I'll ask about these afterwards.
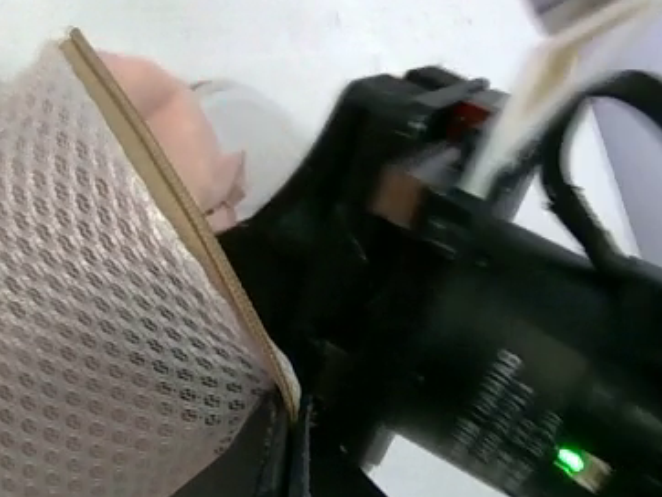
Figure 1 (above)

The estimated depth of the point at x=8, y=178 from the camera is fourteen centimetres.
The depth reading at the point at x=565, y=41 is thirteen centimetres.
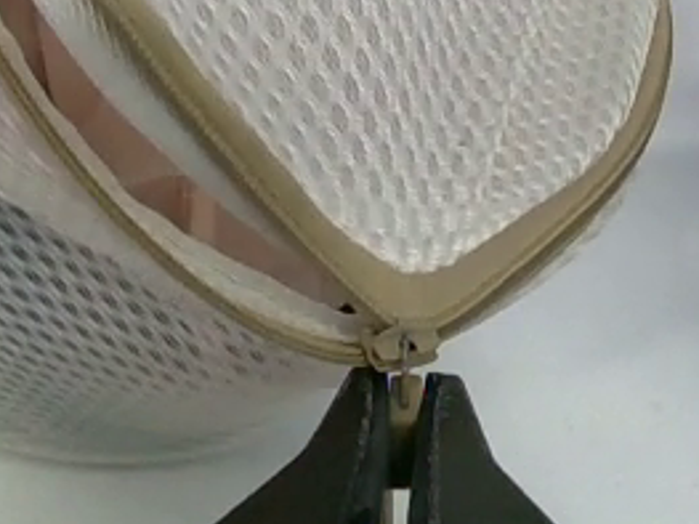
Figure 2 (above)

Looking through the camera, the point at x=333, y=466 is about eleven centimetres away.
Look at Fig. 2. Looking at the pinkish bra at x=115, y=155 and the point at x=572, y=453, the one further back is the point at x=572, y=453.
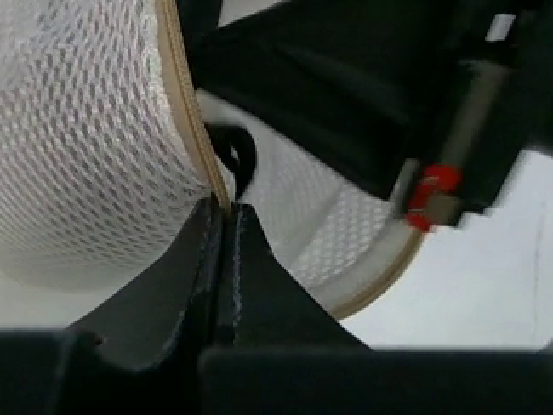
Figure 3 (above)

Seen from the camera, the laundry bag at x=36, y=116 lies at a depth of seventeen centimetres.
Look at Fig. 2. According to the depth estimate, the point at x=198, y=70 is thirteen centimetres from the camera.
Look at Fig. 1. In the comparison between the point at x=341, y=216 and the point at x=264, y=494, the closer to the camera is the point at x=264, y=494.
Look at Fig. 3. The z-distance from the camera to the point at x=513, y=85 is fifteen centimetres.
